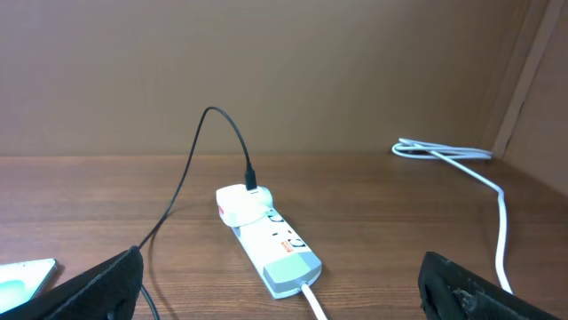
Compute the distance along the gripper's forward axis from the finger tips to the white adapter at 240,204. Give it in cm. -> Approximately 23.3 cm
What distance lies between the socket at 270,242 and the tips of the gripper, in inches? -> Approximately 10.1 in
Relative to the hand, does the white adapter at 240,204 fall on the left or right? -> Left
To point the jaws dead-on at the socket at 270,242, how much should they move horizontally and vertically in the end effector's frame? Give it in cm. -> 1.4 cm left, then 16.2 cm down
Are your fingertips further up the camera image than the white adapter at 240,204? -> No
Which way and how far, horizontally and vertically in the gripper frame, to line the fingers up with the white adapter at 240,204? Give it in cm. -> 5.3 cm left, then 13.1 cm down
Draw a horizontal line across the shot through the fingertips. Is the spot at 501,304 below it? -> Yes
